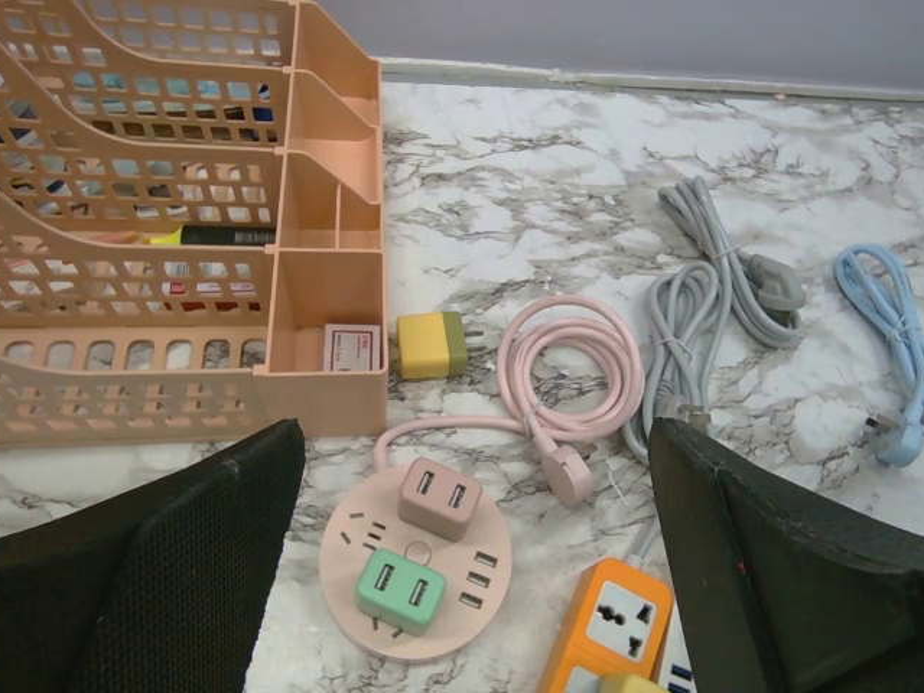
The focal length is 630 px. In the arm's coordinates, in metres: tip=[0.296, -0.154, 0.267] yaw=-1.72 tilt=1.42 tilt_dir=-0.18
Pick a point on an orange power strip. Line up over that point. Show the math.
Orange power strip: pixel (609, 641)
Where the gripper would land: (426, 582)
Error right in the picture ≈ 0.105 m
Error up in the picture ≈ -0.020 m
Picture right, in the arm's axes = (cos(yaw), sin(yaw)) = (cos(-1.72), sin(-1.72)) = (-0.149, -0.989)
Picture up, in the arm's axes = (-sin(yaw), cos(yaw)) = (0.989, -0.149)
Move = error right × picture right + error up × picture up = 0.105 × (-0.149, -0.989) + (-0.020) × (0.989, -0.149) = (-0.035, -0.101) m
New position = tip + move = (0.296, -0.154) + (-0.035, -0.101) = (0.261, -0.255) m
Length of the move = √((-0.035)² + (-0.101)²) = 0.107 m
Lined up before the move (within 0.02 m)? 0.107 ≥ 0.02, so no
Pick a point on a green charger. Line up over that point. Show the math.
Green charger: pixel (400, 588)
Where the gripper would land: (426, 582)
Error right in the picture ≈ -0.012 m
Error up in the picture ≈ -0.003 m
Picture right, in the arm's axes = (cos(yaw), sin(yaw)) = (cos(-1.72), sin(-1.72)) = (-0.149, -0.989)
Picture up, in the arm's axes = (-sin(yaw), cos(yaw)) = (0.989, -0.149)
Move = error right × picture right + error up × picture up = -0.012 × (-0.149, -0.989) + (-0.003) × (0.989, -0.149) = (-0.001, 0.012) m
New position = tip + move = (0.296, -0.154) + (-0.001, 0.012) = (0.295, -0.142) m
Length of the move = √((-0.001)² + 0.012²) = 0.012 m
Lined up before the move (within 0.02 m)? 0.012 < 0.02, so yes
